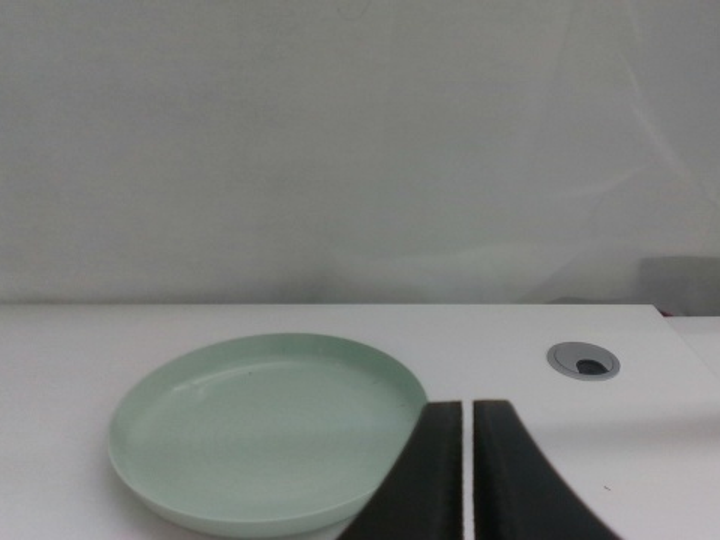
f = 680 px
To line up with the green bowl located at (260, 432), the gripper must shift left.
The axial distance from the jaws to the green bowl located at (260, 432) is 25.9 centimetres.
